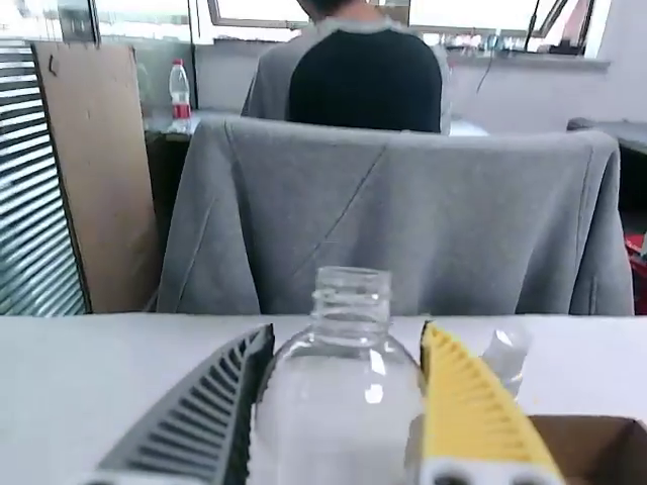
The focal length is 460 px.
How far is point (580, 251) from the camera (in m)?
0.522
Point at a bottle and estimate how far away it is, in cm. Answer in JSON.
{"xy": [178, 81], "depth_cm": 133.1}
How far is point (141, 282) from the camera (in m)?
1.150
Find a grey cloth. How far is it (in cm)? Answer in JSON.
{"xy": [486, 226], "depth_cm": 48.5}
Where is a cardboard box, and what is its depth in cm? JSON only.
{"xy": [598, 450], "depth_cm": 30.9}
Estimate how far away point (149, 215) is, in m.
1.202
